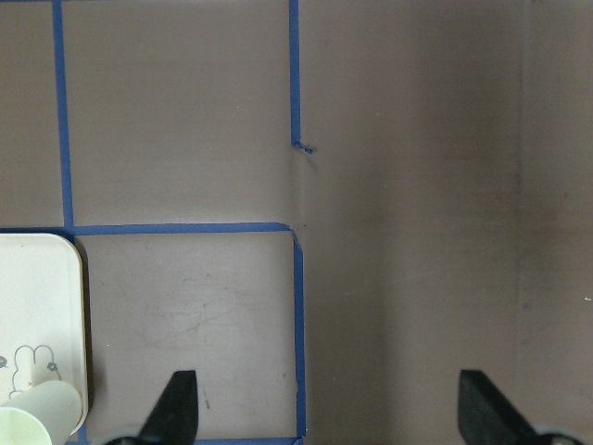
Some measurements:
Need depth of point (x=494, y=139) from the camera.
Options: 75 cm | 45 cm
45 cm
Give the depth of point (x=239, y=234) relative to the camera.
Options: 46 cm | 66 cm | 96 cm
46 cm
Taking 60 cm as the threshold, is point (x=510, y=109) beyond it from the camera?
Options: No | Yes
No
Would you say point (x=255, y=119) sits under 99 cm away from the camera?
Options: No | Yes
Yes
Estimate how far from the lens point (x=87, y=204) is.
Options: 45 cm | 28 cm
45 cm
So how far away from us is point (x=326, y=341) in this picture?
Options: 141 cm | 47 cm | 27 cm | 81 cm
47 cm
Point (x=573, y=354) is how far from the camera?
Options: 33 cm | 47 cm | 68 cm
47 cm
